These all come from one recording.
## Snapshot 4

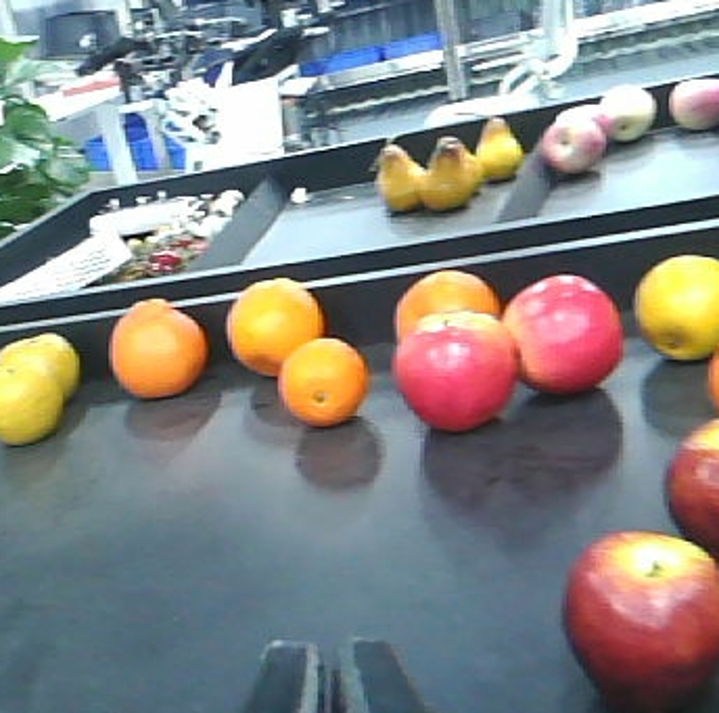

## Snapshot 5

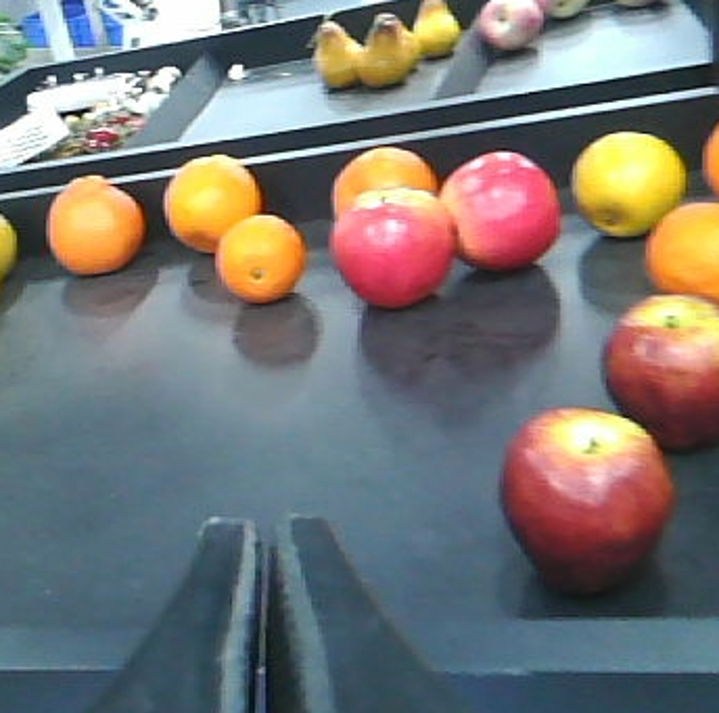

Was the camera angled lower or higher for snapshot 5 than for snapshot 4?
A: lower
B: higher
A
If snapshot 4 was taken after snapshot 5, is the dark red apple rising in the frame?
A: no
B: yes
A
